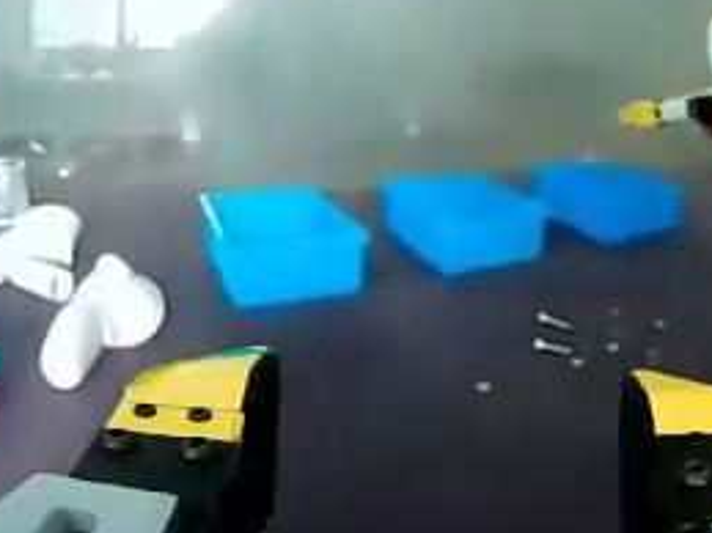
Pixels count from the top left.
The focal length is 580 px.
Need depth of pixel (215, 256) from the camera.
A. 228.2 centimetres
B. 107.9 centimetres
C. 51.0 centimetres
C
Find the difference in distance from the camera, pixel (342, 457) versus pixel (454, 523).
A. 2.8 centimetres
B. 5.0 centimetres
B
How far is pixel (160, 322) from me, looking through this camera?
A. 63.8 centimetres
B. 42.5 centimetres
B
